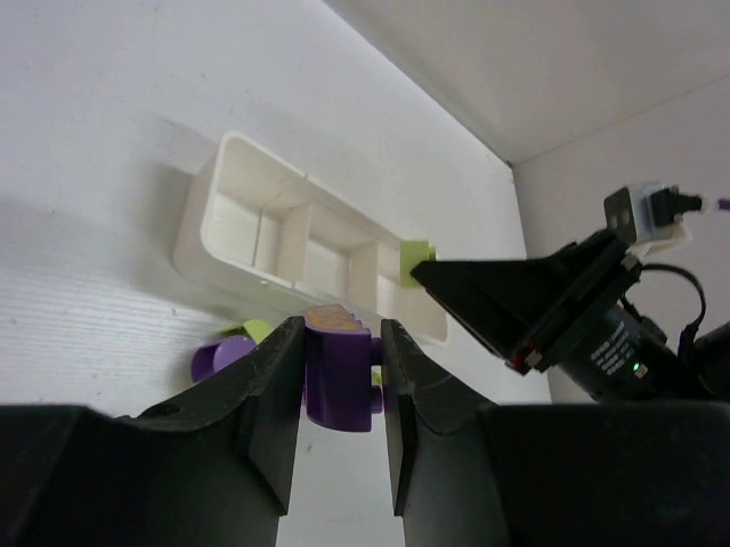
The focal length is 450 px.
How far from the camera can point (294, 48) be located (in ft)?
1.556

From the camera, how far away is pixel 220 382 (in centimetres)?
9.1

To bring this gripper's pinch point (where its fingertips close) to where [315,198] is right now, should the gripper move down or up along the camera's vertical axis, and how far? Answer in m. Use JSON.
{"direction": "up", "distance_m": 0.083}

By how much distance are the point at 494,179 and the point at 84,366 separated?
73.3 centimetres

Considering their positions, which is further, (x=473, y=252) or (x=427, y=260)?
(x=473, y=252)

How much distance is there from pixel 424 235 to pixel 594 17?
1.273ft

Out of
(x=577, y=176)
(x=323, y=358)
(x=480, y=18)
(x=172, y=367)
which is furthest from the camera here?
(x=577, y=176)

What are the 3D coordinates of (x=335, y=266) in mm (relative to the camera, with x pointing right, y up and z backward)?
(-31, 13, -431)

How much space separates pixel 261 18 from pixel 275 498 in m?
0.481

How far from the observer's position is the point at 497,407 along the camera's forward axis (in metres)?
0.034

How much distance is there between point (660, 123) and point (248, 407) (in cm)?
93.8

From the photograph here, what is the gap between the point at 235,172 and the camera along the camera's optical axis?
0.338m

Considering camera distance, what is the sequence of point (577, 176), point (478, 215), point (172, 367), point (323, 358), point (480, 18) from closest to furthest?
point (323, 358)
point (172, 367)
point (480, 18)
point (478, 215)
point (577, 176)

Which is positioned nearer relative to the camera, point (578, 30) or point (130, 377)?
point (130, 377)

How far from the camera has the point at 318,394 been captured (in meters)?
0.143

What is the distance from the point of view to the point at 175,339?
30.0 cm

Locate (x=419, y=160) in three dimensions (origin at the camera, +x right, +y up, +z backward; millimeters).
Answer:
(72, 167, -622)

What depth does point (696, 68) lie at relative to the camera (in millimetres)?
709

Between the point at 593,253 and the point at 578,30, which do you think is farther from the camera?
the point at 578,30

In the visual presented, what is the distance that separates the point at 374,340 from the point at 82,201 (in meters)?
0.236

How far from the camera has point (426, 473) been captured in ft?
0.167

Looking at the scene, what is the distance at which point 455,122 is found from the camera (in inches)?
29.68

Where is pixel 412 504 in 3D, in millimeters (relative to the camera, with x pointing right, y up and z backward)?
(6, -32, -62)

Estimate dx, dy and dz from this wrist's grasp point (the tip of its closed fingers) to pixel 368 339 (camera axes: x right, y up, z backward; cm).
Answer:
(0.6, -0.2, 1.0)

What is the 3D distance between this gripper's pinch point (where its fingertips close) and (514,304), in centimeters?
15.7

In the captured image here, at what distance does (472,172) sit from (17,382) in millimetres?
680

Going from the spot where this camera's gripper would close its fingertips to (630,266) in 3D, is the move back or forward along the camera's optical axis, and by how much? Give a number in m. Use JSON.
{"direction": "forward", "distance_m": 0.105}
